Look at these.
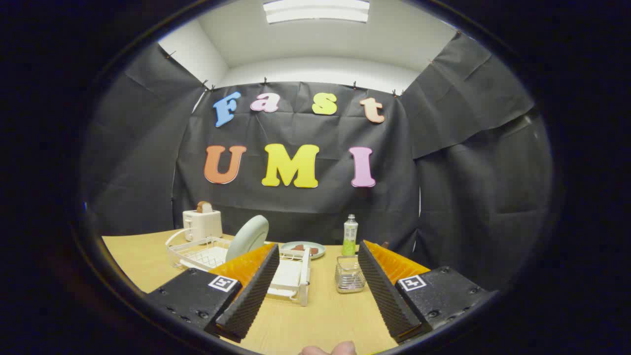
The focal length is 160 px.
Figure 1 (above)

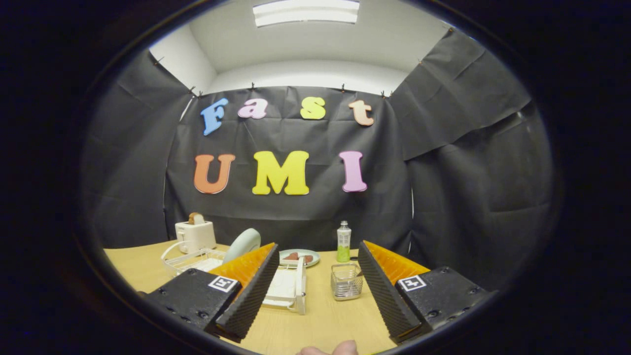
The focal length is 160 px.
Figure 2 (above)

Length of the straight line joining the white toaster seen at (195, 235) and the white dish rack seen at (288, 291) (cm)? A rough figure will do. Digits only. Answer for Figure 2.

50

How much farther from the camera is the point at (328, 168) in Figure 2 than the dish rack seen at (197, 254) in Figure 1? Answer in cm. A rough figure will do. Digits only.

62

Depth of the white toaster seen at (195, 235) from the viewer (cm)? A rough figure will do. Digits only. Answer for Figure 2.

49

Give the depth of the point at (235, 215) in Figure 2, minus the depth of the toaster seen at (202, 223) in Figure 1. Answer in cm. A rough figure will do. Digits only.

32

